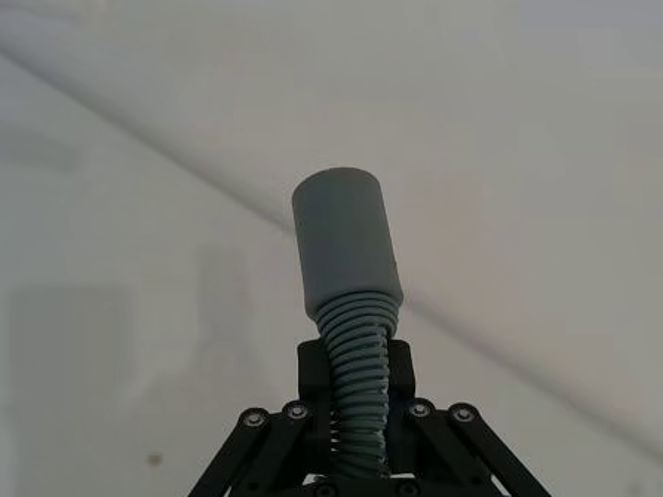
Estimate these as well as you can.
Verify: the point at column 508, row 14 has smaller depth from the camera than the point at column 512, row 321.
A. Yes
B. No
A
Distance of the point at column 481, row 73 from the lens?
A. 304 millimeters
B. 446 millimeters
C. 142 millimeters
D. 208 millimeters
A
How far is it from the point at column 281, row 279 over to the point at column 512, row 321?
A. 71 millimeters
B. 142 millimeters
B
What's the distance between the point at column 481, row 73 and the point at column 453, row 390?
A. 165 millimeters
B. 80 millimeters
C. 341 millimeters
A
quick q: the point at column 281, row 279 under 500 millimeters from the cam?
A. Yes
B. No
A
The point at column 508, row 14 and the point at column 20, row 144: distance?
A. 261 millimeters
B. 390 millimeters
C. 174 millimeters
A
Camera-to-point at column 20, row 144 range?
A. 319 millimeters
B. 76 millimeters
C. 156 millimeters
A
